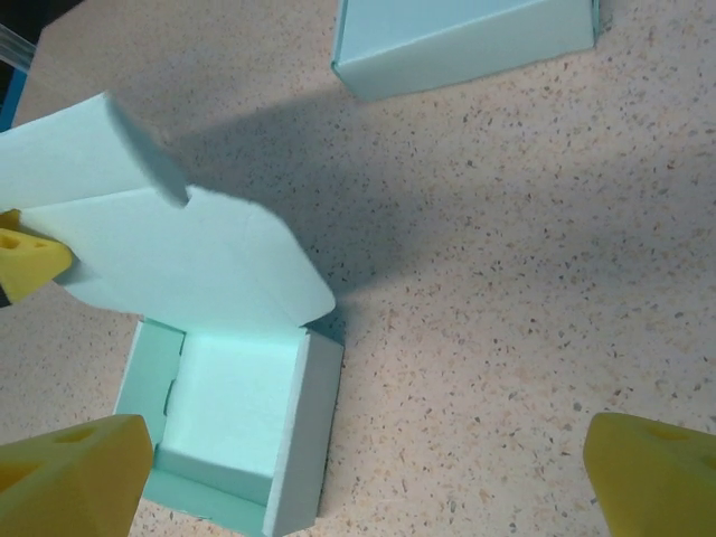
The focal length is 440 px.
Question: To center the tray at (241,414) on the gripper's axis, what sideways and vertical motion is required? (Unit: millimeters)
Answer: 81 mm left, 140 mm down

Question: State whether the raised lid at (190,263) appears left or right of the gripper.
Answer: Left

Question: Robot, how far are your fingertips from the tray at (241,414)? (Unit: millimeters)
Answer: 220 mm

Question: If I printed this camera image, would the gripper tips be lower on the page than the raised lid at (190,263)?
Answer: Yes

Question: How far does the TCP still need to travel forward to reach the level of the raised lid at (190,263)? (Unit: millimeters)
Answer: 128 mm

